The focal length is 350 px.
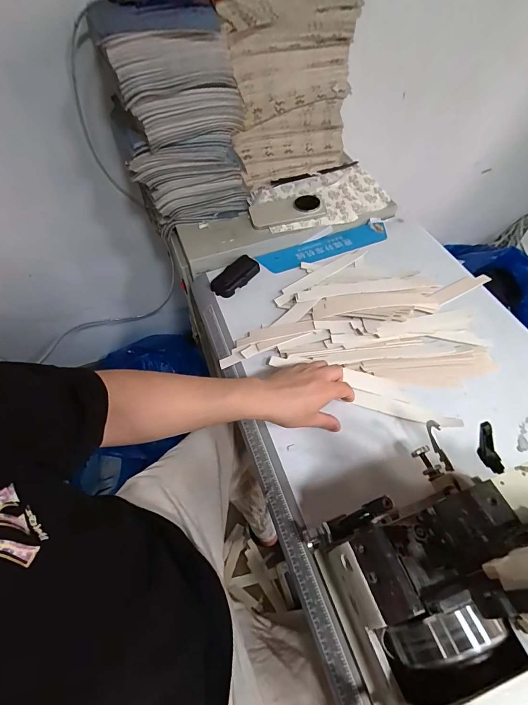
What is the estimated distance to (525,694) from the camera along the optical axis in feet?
0.889

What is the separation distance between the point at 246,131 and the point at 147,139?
0.706 ft

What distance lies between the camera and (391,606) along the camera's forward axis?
31.8 cm

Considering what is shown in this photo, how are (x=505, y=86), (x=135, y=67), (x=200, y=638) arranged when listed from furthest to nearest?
(x=505, y=86), (x=135, y=67), (x=200, y=638)

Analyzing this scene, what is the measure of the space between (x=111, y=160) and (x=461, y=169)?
3.895ft

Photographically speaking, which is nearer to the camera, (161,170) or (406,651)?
(406,651)

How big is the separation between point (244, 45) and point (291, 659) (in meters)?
0.964

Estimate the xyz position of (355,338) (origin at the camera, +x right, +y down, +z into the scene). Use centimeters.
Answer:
(15.6, -2.5, 60.6)

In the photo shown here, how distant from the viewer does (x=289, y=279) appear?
704 mm

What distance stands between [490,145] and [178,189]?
1.157 meters

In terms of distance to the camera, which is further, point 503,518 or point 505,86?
point 505,86

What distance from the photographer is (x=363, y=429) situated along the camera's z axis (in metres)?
0.539

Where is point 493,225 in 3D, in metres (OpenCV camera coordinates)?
(1.020, -0.564, 1.593)

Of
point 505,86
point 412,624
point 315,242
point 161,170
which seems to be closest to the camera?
point 412,624

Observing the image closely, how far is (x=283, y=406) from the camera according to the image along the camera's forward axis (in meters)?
0.465

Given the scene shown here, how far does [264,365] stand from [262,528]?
54.6 centimetres

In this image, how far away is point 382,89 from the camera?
89.8 cm

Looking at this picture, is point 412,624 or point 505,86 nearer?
point 412,624

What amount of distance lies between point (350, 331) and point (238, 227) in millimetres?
336

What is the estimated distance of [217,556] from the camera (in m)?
0.567

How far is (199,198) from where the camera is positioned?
72.2 cm

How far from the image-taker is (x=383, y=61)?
31.99 inches

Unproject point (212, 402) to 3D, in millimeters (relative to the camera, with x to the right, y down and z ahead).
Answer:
(-63, 61, 431)
